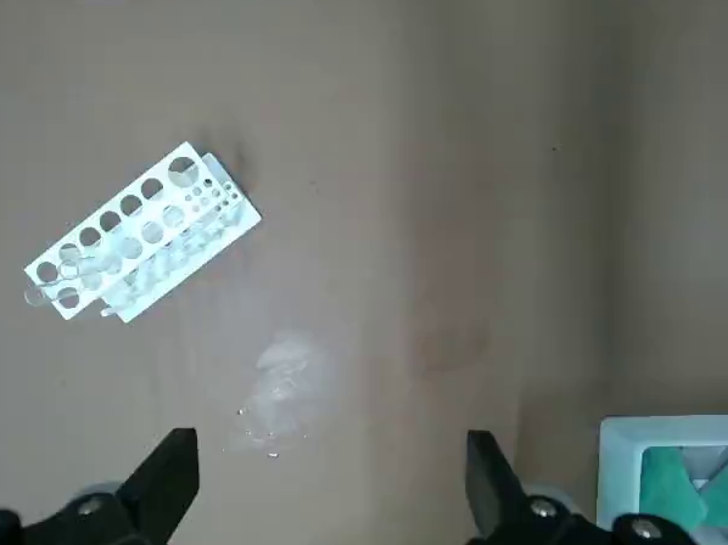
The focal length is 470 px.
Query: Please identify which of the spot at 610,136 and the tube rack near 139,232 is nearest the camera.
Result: tube rack near 139,232
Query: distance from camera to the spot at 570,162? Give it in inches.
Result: 23.0
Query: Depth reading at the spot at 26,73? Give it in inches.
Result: 21.9
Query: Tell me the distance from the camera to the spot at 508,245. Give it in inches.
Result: 23.4
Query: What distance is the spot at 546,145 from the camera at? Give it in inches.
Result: 22.9
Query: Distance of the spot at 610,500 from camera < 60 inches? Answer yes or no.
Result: Yes.
